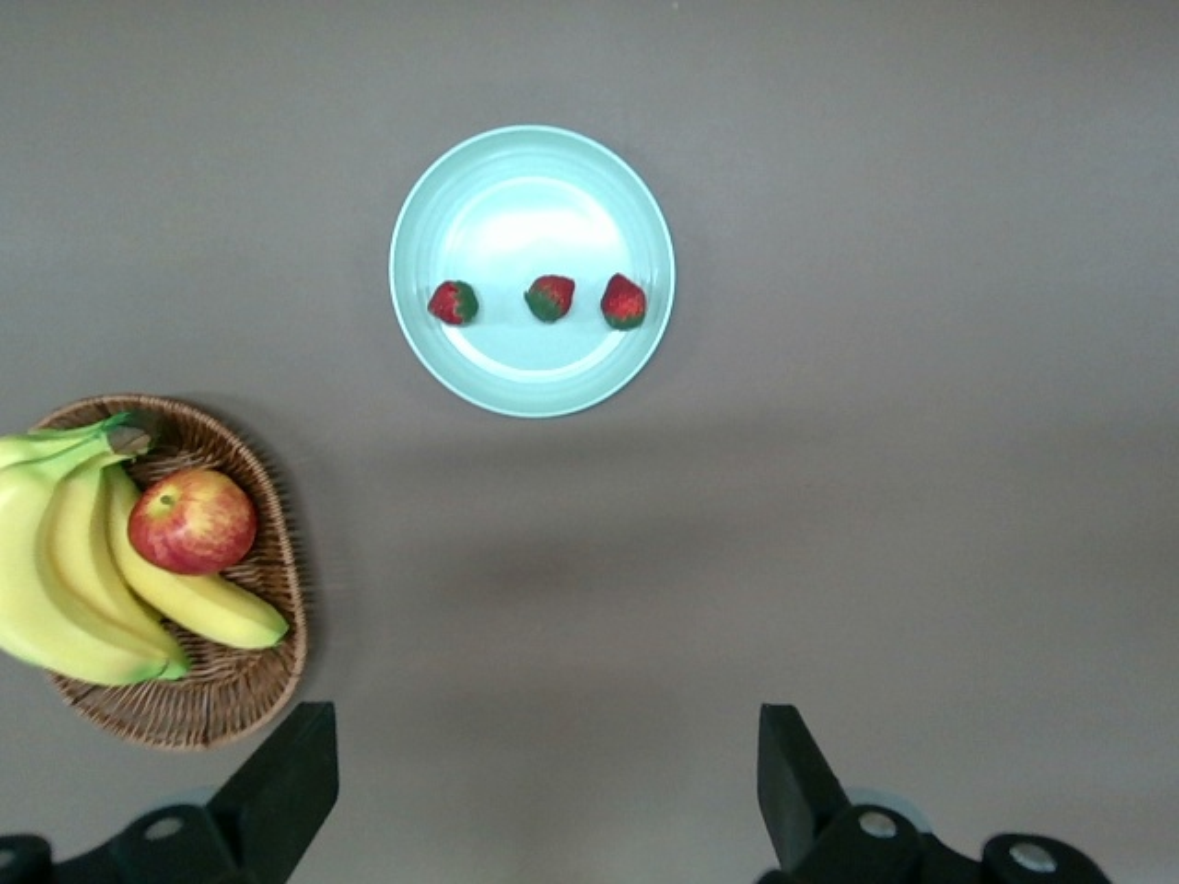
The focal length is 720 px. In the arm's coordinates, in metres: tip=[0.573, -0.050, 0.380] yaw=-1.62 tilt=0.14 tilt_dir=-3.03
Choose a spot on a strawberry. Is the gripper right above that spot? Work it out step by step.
Strawberry: at (549, 293)
Going straight down, the gripper lands at: (569, 416)
Gap right in the image ≈ -0.012 m
Gap up in the image ≈ 0.092 m
Image right, in the arm's axes = (cos(yaw), sin(yaw)) = (cos(-1.62), sin(-1.62)) = (-0.049, -0.999)
Image up, in the arm's axes = (-sin(yaw), cos(yaw)) = (0.999, -0.049)
Move = gap right · image right + gap up · image up = -0.012 · (-0.049, -0.999) + 0.092 · (0.999, -0.049) = (0.092, 0.007) m
Goal = tip + move = (0.573, -0.050) + (0.092, 0.007) = (0.665, -0.043) m
Distance to move = √(0.092² + 0.007²) = 0.092 m
Lined up (within 0.02 m)? 0.092 ≥ 0.02, so no
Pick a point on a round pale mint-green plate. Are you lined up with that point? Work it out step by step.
Round pale mint-green plate: at (522, 203)
Going straight down, the gripper lands at: (569, 416)
Gap right in the image ≈ -0.031 m
Gap up in the image ≈ 0.154 m
Image right, in the arm's axes = (cos(yaw), sin(yaw)) = (cos(-1.62), sin(-1.62)) = (-0.049, -0.999)
Image up, in the arm's axes = (-sin(yaw), cos(yaw)) = (0.999, -0.049)
Move = gap right · image right + gap up · image up = -0.031 · (-0.049, -0.999) + 0.154 · (0.999, -0.049) = (0.155, 0.023) m
Goal = tip + move = (0.573, -0.050) + (0.155, 0.023) = (0.728, -0.027) m
Distance to move = √(0.155² + 0.023²) = 0.157 m
Lined up (within 0.02 m)? 0.157 ≥ 0.02, so no
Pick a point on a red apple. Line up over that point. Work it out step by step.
Red apple: at (194, 523)
Going straight down, the gripper lands at: (569, 416)
Gap right in the image ≈ -0.256 m
Gap up in the image ≈ -0.056 m
Image right, in the arm's axes = (cos(yaw), sin(yaw)) = (cos(-1.62), sin(-1.62)) = (-0.049, -0.999)
Image up, in the arm's axes = (-sin(yaw), cos(yaw)) = (0.999, -0.049)
Move = gap right · image right + gap up · image up = -0.256 · (-0.049, -0.999) + (-0.056) · (0.999, -0.049) = (-0.043, 0.258) m
Goal = tip + move = (0.573, -0.050) + (-0.043, 0.258) = (0.530, 0.208) m
Distance to move = √((-0.043)² + 0.258²) = 0.262 m
Lined up before the move (within 0.02 m)? 0.262 ≥ 0.02, so no
